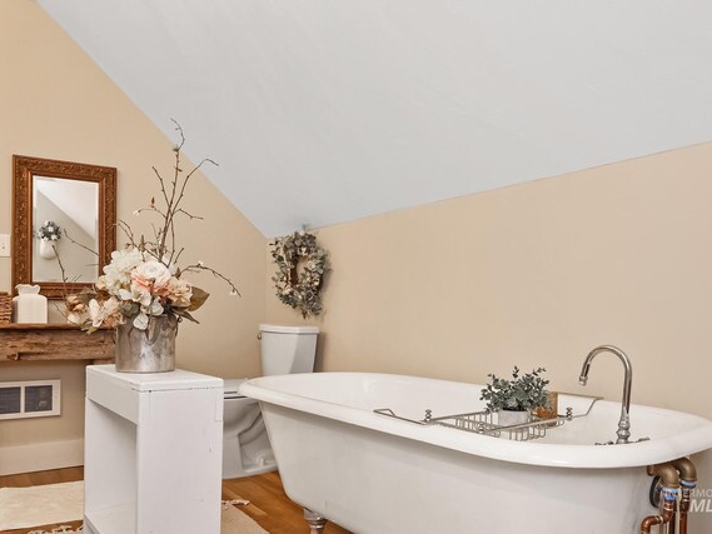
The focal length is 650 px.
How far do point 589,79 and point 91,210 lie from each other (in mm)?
2899

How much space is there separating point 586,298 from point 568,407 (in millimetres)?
423

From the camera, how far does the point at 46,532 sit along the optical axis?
2.64 metres

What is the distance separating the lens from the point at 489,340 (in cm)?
275

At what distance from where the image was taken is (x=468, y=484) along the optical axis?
1.69 metres

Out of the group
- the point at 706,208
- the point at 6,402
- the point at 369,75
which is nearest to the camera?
the point at 706,208

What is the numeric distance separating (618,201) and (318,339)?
2117 mm

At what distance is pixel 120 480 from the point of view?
2.21 meters

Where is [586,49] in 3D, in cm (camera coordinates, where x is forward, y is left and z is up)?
(201, -72, 68)

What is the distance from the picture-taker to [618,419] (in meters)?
2.04

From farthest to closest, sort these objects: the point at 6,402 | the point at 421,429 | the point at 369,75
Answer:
the point at 6,402, the point at 369,75, the point at 421,429

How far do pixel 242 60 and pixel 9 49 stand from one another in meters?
1.48

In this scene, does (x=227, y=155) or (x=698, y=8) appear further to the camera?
(x=227, y=155)

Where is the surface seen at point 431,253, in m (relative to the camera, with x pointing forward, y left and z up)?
(3.10, -0.36, 0.07)

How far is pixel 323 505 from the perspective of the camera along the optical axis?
2.23 metres

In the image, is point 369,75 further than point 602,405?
Yes

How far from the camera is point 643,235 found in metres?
2.19

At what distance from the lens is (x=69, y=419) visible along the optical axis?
3723 mm

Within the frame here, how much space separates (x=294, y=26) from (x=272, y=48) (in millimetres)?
232

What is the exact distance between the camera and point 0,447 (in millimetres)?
3527

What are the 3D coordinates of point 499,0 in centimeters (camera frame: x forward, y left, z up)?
(206, -46, 85)

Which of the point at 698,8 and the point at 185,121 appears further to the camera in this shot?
the point at 185,121

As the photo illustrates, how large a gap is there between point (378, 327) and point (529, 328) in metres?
1.04
